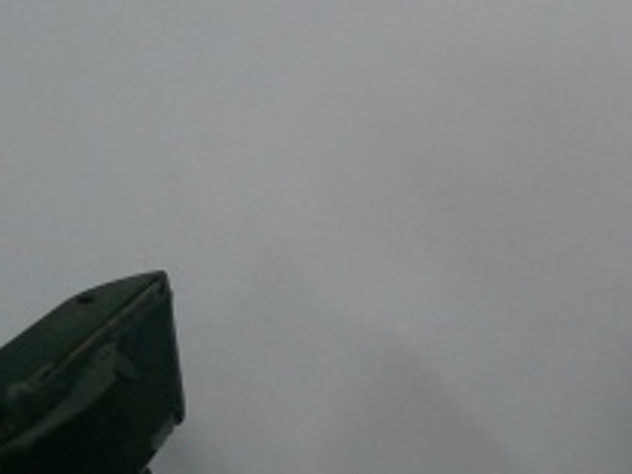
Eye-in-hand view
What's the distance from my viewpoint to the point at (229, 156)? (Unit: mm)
I'd say 164 mm.
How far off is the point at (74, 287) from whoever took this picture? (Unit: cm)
That's 15.4 cm.
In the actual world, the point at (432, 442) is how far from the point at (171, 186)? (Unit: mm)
roughly 85 mm
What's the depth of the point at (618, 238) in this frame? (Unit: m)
Roughly 0.131 m from the viewpoint.
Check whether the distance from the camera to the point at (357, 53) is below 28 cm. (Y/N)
Y.
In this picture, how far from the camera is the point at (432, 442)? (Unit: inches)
Depth: 4.7 in.
